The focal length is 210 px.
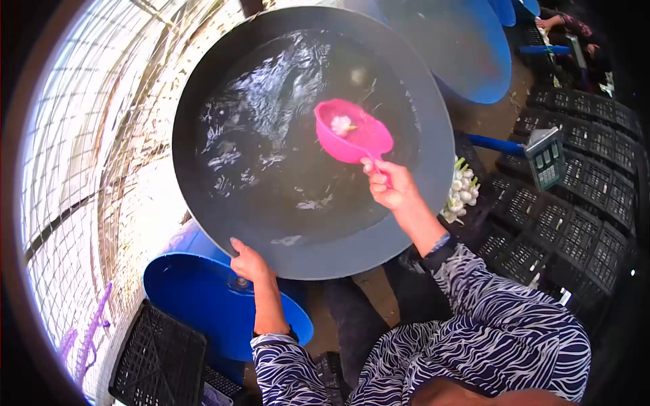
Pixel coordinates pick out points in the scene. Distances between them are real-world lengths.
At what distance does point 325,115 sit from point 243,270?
39.5 centimetres

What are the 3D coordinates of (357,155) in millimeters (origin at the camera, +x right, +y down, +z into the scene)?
(50, -103, 449)

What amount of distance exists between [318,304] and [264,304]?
3.468 feet

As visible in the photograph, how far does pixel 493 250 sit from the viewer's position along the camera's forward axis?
2.722ft

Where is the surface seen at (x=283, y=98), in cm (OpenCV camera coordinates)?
(-12.0, -24.0, 42.9)

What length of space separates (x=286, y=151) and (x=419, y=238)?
348 mm

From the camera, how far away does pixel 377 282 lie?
1.135 metres

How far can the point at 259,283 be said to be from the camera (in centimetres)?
34.4

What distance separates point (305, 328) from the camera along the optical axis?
542 millimetres

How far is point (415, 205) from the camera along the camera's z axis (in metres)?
0.343

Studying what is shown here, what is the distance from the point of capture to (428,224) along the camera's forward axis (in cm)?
33.3

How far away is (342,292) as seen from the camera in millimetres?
565

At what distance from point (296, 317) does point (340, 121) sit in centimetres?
54.7

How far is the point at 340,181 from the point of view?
546 millimetres

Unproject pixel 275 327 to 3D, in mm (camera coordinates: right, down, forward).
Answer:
(-98, 207, 287)

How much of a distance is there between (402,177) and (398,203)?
47mm

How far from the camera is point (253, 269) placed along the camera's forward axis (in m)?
0.361

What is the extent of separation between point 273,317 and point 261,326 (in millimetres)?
28
